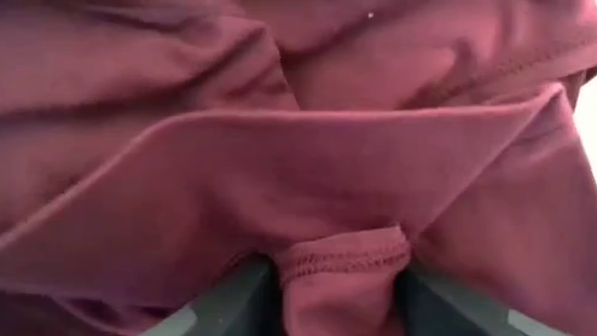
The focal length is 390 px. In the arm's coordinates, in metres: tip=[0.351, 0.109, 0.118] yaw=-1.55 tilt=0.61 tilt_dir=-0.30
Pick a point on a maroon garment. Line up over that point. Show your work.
Maroon garment: pixel (375, 145)
Spot straight below the gripper: (332, 285)
Offset right in the picture ≈ 0.002 m
Offset up in the picture ≈ 0.031 m
Picture right, in the arm's axes = (cos(yaw), sin(yaw)) = (cos(-1.55), sin(-1.55)) = (0.021, -1.000)
Picture up, in the arm's axes = (-sin(yaw), cos(yaw)) = (1.000, 0.021)
Move = offset right × picture right + offset up × picture up = 0.002 × (0.021, -1.000) + 0.031 × (1.000, 0.021) = (0.031, -0.001) m
Target = tip + move = (0.351, 0.109) + (0.031, -0.001) = (0.382, 0.108) m
Length of the move = √(0.031² + (-0.001)²) = 0.031 m
Lined up already (within 0.02 m)? 0.031 ≥ 0.02, so no
